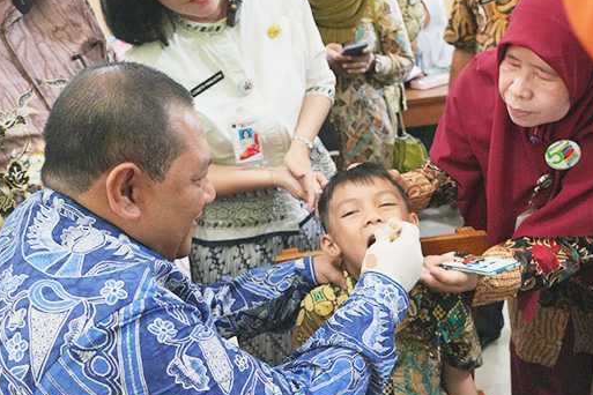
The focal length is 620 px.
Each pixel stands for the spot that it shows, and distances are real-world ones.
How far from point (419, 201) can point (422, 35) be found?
3251mm

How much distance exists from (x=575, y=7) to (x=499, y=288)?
0.93 metres

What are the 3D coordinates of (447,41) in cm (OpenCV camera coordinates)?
(68, -70, 281)

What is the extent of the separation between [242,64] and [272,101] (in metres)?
0.14

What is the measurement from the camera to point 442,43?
477cm

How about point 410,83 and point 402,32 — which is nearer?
point 402,32

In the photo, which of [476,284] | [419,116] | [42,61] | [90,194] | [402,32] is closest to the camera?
[90,194]

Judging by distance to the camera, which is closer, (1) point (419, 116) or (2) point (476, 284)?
(2) point (476, 284)

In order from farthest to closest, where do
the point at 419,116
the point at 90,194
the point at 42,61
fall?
the point at 419,116 → the point at 42,61 → the point at 90,194

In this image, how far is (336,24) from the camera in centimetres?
307

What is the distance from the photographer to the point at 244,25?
6.15ft

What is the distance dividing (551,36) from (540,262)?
0.51 meters

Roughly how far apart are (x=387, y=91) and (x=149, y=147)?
7.51 feet

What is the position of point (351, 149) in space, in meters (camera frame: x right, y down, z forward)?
(0.28, -0.24, 3.17)

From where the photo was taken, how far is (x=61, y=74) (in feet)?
5.70

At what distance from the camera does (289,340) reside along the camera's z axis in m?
1.92

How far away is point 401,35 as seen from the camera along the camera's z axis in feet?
10.1

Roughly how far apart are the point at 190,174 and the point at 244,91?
0.79 meters

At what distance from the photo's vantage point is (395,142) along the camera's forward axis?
3281mm

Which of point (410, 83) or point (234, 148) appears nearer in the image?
point (234, 148)

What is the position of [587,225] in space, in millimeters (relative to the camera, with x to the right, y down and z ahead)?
(681, 67, 1457)

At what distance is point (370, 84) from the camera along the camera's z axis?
305 cm

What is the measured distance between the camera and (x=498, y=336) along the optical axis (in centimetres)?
301
